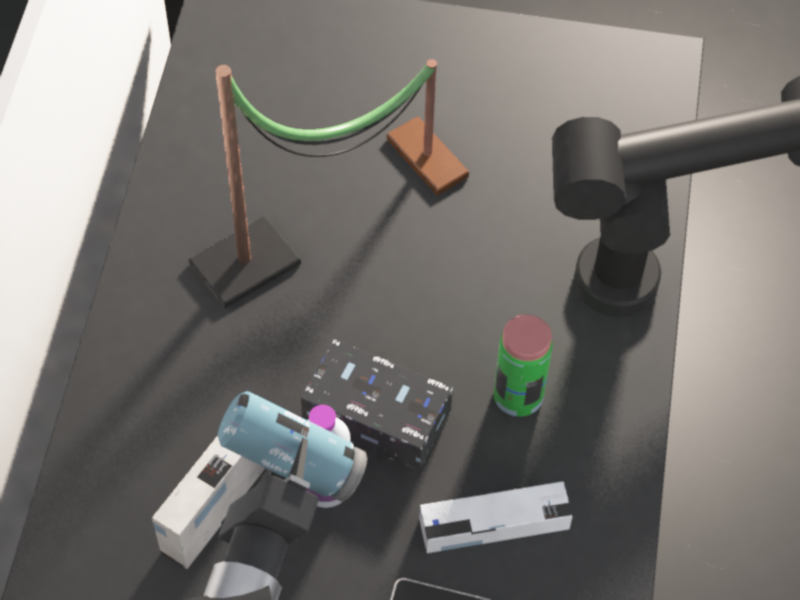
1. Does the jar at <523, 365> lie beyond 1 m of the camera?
Yes
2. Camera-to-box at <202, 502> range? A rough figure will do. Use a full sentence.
The camera sees the box at <202, 502> at a depth of 2.0 m.
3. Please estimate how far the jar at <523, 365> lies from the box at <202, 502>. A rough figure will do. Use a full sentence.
The jar at <523, 365> and the box at <202, 502> sit about 0.4 m from each other.
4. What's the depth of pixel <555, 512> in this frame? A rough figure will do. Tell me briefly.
Pixel <555, 512> has a depth from the camera of 2.0 m.
